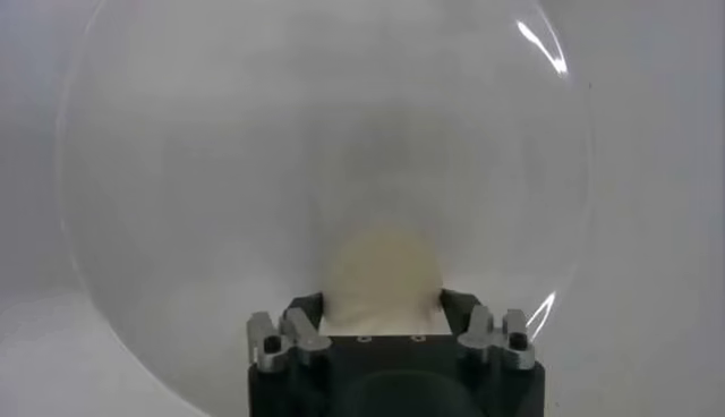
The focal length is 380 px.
Give the 3D distance separating the point at 491,149 and the point at 85,241. Answer in millimetres. Roughly is fine.
Answer: The distance is about 239 mm.
How far away does the point at 85,241 sit from the point where this was shot? Answer in millimetres. Roughly is fine.
Answer: 180 mm, roughly.
Which is further off, the point at 202,306 or the point at 491,149?
Answer: The point at 491,149 is deeper.
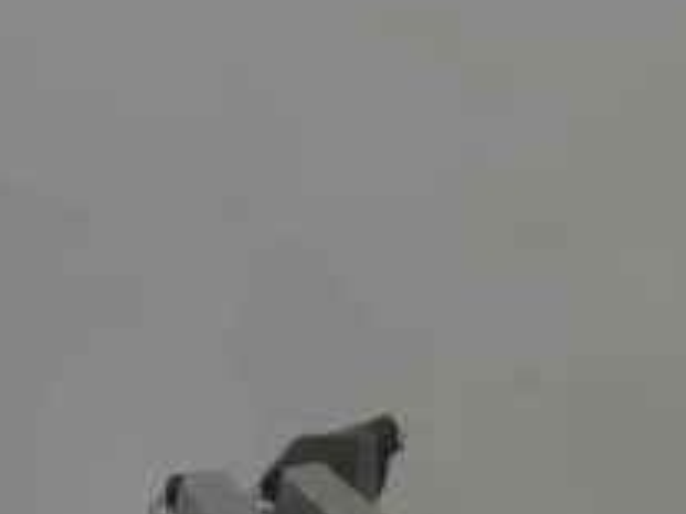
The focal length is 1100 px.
Give the 3D distance separating the point at 492,150 and the point at 91,193. Answer in millimetres. Roughly is fine.
Answer: The distance is about 258 mm.
How far away does the point at 170,124 sit from the point where this was shot? Answer in millimetres. Roughly is fine.
Answer: 719 mm, roughly.
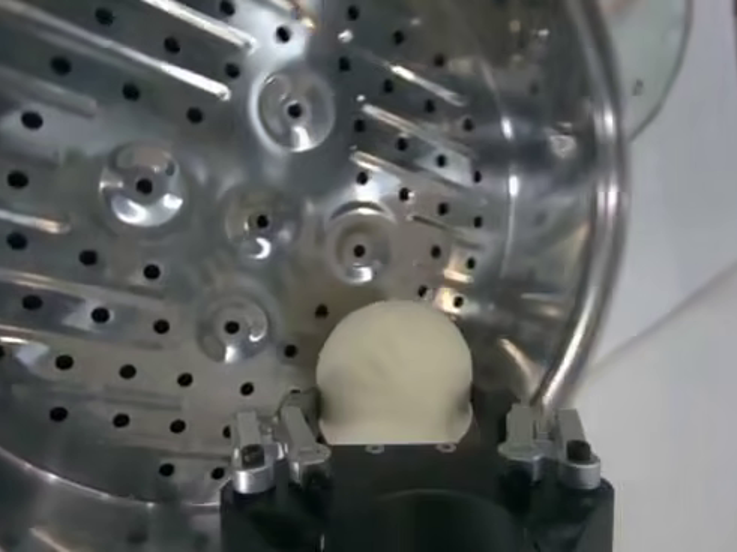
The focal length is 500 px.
Give the 3D distance separating the point at 245,399 and the point at 321,150. Answer in millimetres. Roughly is fine.
Answer: The distance is about 124 mm.
How far away does the point at 245,399 sit from the point where this was shot? Answer in millimetres. Roughly is fine.
Answer: 240 mm, roughly.
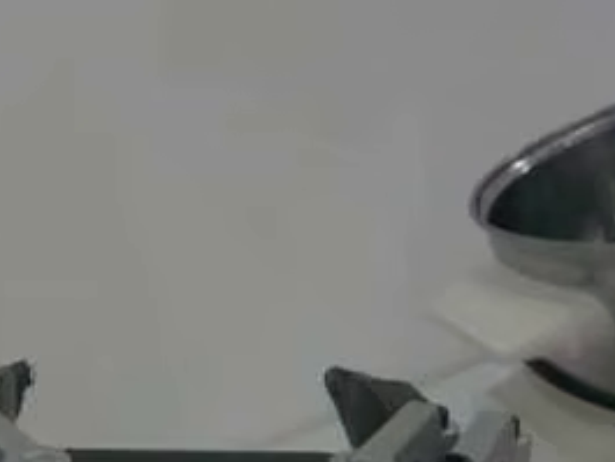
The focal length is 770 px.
Give the 3D distance separating the point at 425,103 and the point at 576,219. Answer in millimetres. Roughly is fine.
Answer: The distance is about 222 mm.
How far away does the point at 425,200 sit from the point where this was shot? Answer in millimetres. Roughly is fine.
Answer: 720 mm, roughly.
